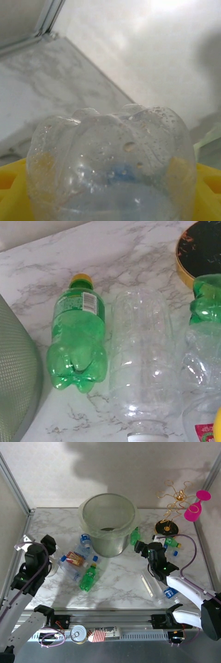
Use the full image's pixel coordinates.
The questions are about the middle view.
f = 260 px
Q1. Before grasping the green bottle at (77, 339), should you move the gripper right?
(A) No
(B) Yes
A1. A

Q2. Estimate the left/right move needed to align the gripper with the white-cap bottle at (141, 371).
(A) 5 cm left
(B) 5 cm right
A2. B

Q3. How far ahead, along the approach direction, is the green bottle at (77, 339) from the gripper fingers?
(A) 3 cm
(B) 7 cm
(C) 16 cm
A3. C

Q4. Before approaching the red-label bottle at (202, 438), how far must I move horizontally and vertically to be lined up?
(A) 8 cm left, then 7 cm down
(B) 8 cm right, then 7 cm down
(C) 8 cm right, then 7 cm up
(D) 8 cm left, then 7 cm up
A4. B

